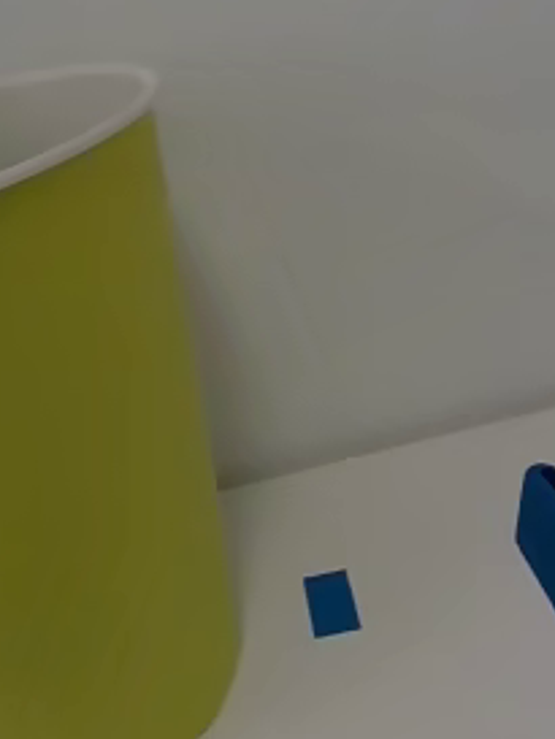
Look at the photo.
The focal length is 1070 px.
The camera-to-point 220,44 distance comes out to 45.3cm.
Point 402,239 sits 50.6cm from the camera.
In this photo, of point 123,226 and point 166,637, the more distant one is point 166,637.
